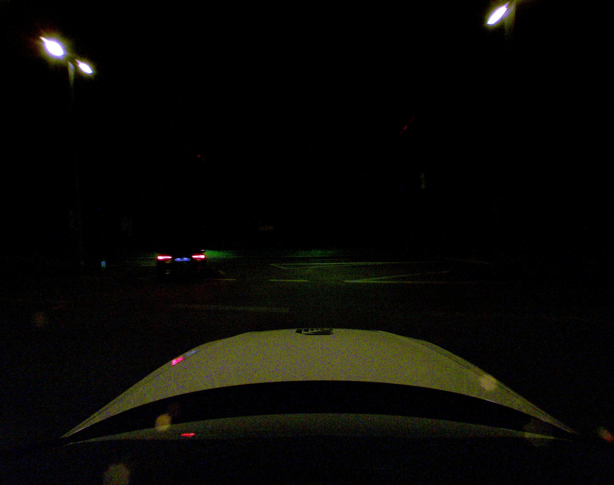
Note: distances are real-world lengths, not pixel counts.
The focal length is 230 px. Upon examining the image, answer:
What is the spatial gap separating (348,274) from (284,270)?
3487mm

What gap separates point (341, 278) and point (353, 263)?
6030 mm

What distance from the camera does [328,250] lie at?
23.2m

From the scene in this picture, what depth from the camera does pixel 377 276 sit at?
9695 millimetres

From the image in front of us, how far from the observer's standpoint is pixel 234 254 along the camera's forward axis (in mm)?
23248

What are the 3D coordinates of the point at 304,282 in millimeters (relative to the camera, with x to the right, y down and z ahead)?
(-264, 1512, 8531)

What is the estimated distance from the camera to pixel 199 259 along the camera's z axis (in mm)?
9093

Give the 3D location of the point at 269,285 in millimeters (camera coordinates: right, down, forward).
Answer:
(-1469, 1541, 8049)

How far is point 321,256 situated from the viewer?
2225cm

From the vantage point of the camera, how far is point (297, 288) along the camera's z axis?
24.7 feet

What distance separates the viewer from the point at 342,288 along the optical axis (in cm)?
745

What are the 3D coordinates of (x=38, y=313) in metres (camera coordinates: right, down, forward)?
(-6.20, 1.63, 5.23)

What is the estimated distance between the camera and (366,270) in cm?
1179

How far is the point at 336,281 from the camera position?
871 centimetres
